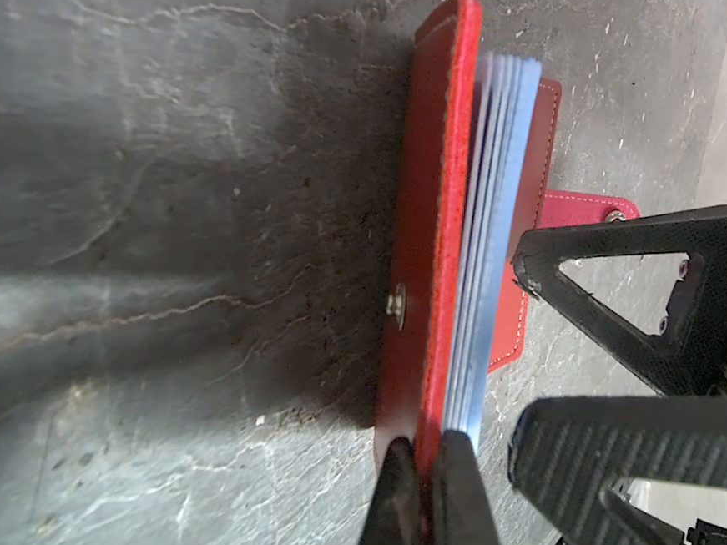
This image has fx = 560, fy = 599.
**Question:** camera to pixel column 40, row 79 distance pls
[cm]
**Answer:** The camera is 7.9 cm from pixel column 40, row 79.

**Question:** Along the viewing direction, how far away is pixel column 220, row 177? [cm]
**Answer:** Estimated at 10.7 cm.

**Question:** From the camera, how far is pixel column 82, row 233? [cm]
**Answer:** It's 9.1 cm away.

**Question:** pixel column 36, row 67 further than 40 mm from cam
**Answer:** yes

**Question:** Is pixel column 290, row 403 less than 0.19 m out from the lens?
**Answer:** yes

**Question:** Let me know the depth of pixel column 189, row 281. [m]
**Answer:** Depth: 0.109 m.

